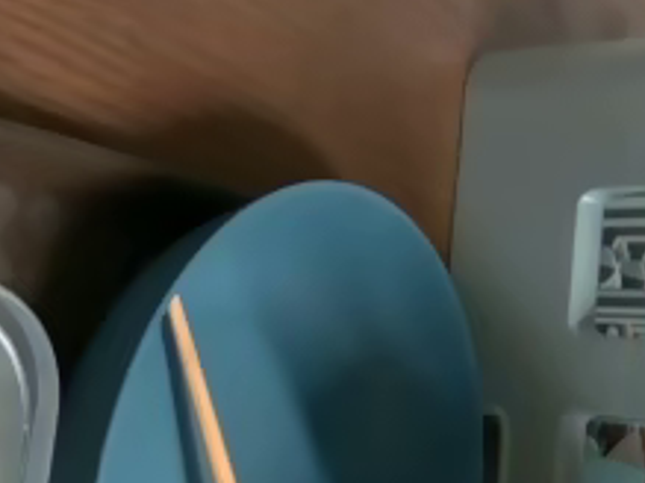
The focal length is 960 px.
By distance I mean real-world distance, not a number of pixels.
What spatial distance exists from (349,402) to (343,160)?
0.321ft

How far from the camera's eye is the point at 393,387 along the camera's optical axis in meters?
0.378

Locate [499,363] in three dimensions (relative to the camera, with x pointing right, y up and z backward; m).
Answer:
(0.077, -0.056, -0.444)

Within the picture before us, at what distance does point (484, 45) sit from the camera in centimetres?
50.3

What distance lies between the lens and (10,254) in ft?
0.832

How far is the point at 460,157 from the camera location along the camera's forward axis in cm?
47.8

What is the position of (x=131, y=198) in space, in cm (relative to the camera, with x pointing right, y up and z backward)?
(-5.9, 1.3, -29.0)

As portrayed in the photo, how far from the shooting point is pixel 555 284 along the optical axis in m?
0.440

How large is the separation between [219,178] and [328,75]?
79 millimetres

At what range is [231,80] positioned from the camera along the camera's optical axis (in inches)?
13.53

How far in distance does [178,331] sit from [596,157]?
22.2cm

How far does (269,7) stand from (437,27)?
0.410 feet

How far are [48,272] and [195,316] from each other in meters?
0.064

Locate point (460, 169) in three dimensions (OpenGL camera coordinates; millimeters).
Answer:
(63, 33, -477)

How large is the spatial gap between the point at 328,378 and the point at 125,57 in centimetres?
14.6

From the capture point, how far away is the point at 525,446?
0.432 metres

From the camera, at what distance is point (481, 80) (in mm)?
482

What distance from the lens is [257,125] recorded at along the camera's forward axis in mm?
356
